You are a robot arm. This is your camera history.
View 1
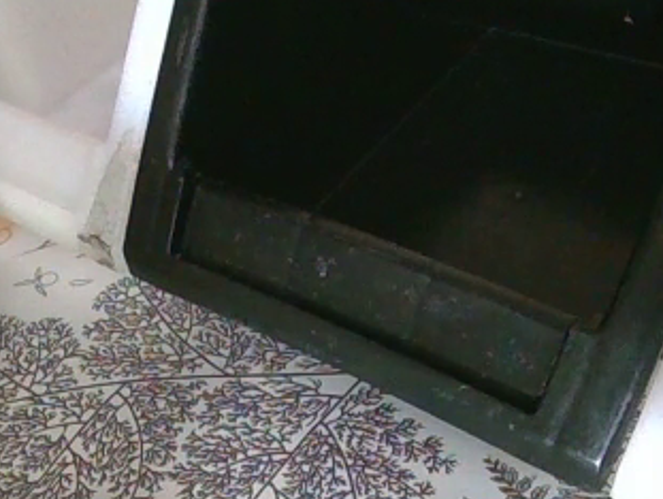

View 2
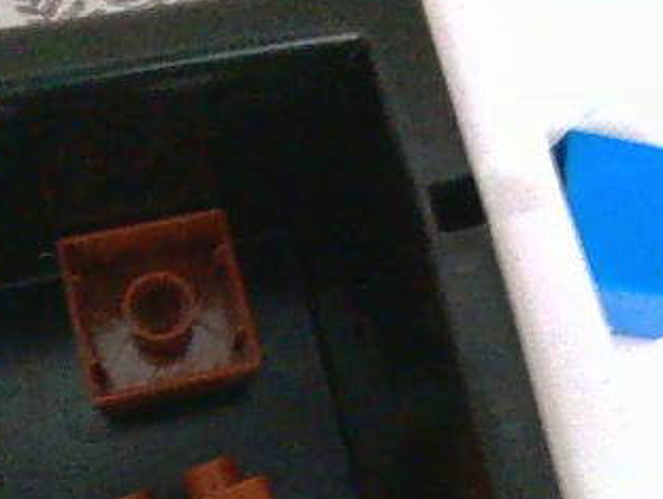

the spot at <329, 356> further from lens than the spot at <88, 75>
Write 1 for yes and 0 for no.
1
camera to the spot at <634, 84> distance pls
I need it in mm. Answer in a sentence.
The distance between the lens and the spot at <634, 84> is 155 millimetres.
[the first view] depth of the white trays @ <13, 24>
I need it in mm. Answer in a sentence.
Measured from the camera, the white trays @ <13, 24> are 286 millimetres away.
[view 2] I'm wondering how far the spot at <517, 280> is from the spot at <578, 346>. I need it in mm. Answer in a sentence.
The spot at <578, 346> and the spot at <517, 280> sit about 12 millimetres from each other.
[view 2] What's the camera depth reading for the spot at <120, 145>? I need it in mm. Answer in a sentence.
The distance from the camera to the spot at <120, 145> comes out to 125 millimetres.
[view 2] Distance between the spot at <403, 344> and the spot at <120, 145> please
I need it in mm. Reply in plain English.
Straight-line distance, the spot at <403, 344> to the spot at <120, 145>: 51 millimetres.
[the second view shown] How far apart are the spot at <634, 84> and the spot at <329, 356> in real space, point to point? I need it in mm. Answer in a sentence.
Going straight from the spot at <634, 84> to the spot at <329, 356> covers 78 millimetres.
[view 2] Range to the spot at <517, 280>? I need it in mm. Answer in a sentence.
The camera is separated from the spot at <517, 280> by 109 millimetres.
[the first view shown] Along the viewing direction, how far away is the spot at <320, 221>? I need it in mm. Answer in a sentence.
The distance between the lens and the spot at <320, 221> is 174 millimetres.
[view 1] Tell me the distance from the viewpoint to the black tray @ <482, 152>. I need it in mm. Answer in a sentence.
The image puts the black tray @ <482, 152> at a depth of 260 millimetres.
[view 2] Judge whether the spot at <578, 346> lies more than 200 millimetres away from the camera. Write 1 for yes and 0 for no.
0
